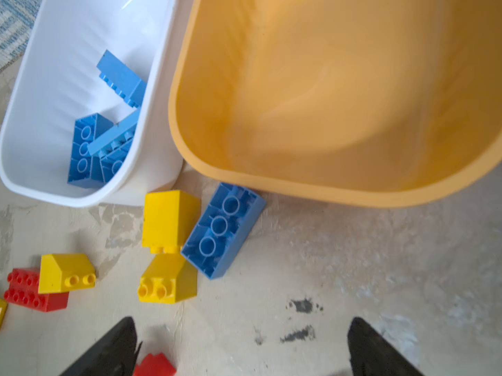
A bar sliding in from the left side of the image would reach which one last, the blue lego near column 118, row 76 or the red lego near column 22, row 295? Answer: the blue lego
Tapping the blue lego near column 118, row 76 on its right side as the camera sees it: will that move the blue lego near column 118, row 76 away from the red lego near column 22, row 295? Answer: no
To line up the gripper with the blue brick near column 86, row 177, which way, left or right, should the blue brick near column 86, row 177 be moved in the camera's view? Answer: right
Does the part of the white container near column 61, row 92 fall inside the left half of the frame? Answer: yes
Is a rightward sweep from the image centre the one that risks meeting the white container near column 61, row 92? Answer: no
